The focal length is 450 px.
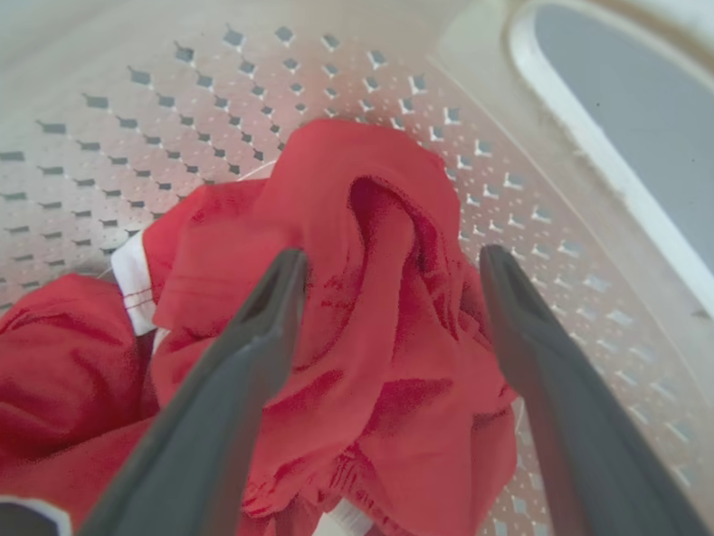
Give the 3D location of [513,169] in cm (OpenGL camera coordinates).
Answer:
(5.0, 3.1, -13.7)

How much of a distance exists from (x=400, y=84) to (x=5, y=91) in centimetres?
10.1

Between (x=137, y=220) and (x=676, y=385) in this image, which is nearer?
(x=676, y=385)

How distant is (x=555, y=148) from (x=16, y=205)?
0.156 m

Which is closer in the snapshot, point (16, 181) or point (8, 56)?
point (8, 56)

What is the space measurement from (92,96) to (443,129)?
0.101 metres

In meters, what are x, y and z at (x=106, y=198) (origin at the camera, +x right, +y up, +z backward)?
(-0.086, 0.024, -0.161)

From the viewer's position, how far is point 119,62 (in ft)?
0.359

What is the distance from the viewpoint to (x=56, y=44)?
9.7cm

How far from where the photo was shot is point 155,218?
191 millimetres

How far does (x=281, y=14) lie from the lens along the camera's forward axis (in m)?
0.115

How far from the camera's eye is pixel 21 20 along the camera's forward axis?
0.089m

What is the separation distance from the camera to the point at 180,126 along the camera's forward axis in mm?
145

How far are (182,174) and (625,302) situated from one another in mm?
162

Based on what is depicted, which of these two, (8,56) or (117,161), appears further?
(117,161)

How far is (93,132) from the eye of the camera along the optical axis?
0.421 ft

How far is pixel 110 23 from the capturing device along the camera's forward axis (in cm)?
9.8
